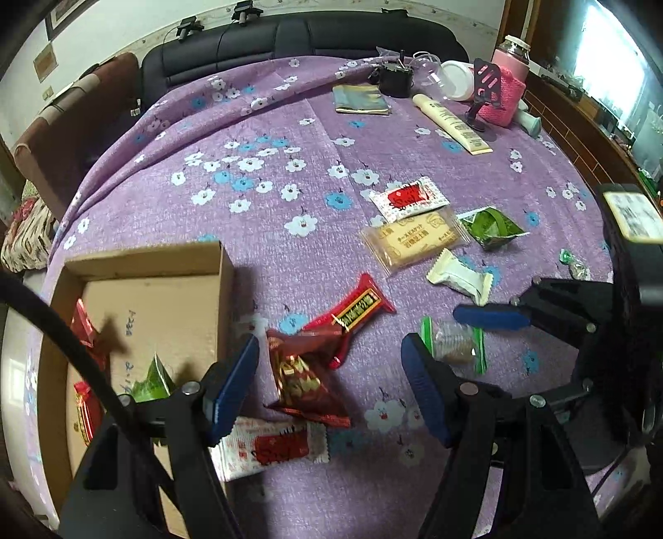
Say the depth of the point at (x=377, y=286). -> about 18.7 cm
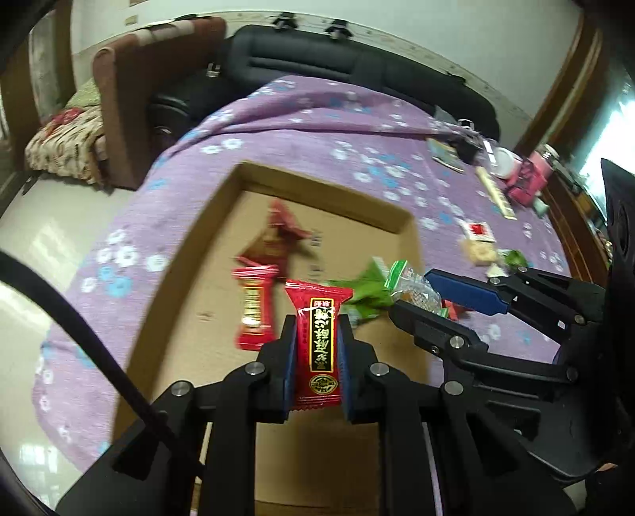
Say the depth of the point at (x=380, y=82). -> about 107.1 cm
